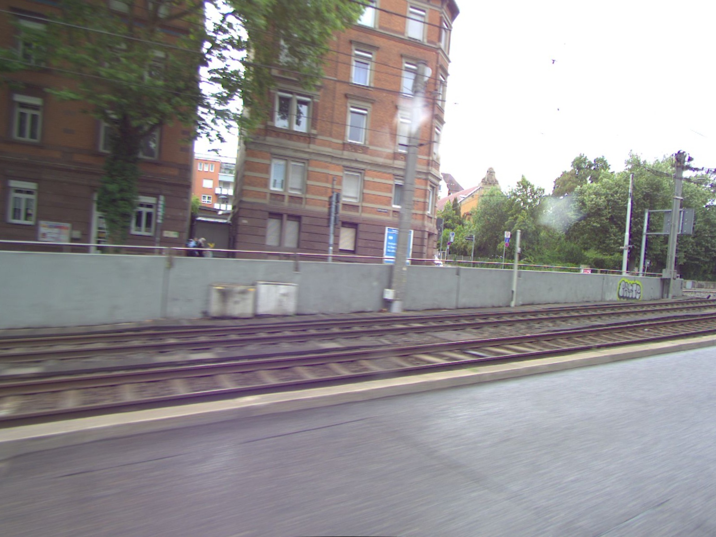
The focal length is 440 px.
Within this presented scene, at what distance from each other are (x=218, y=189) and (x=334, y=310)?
7122 cm

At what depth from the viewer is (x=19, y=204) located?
20.8 meters

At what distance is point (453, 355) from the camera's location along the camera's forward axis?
8.52m

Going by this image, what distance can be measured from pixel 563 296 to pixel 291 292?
13.4 meters

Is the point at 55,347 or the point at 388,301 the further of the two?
the point at 388,301

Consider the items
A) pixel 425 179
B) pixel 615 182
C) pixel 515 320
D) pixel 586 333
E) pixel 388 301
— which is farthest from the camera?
pixel 615 182

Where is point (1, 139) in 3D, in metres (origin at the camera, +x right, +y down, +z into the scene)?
(-16.56, -5.73, 20.22)

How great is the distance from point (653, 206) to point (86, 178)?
4905cm

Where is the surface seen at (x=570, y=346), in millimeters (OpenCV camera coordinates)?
(4431, 1553, 9246)

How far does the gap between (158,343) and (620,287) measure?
2301 cm

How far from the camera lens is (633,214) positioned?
46.5 m

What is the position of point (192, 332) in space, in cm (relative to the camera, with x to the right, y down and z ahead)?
(-366, 136, 965)

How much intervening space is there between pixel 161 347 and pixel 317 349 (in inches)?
112

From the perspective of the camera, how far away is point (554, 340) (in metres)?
10.7

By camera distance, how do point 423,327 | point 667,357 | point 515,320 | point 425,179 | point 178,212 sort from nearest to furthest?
point 667,357 < point 423,327 < point 515,320 < point 178,212 < point 425,179

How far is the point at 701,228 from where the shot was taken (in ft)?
172

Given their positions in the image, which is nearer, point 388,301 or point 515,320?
point 515,320

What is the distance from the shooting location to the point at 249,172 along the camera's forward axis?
953 inches

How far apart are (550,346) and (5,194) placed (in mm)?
24068

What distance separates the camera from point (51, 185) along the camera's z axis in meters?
21.0

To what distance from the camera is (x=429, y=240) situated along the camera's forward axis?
29393 millimetres

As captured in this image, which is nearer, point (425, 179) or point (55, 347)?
point (55, 347)

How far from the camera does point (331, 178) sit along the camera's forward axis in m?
26.0
